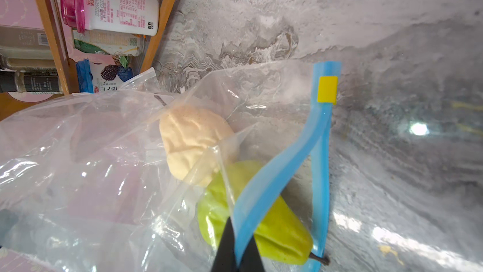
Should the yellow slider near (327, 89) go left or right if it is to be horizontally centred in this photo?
Left.
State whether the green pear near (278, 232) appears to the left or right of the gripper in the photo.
Right.
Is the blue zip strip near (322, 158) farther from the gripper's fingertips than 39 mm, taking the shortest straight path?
Yes.
